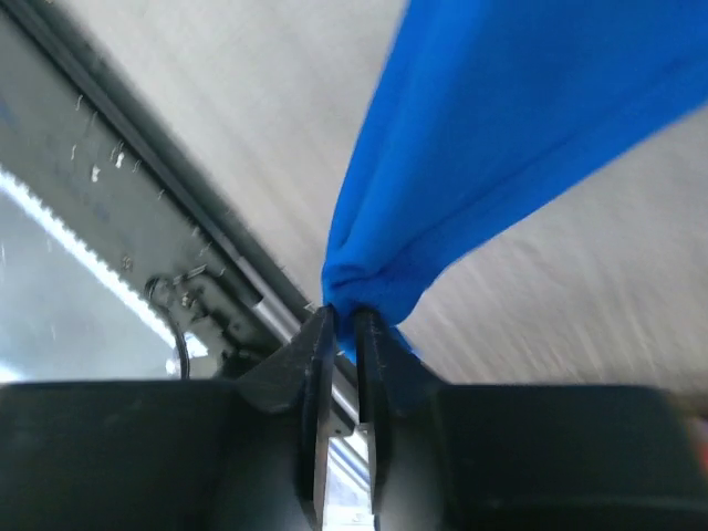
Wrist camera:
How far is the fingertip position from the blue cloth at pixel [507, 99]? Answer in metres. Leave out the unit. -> 0.112
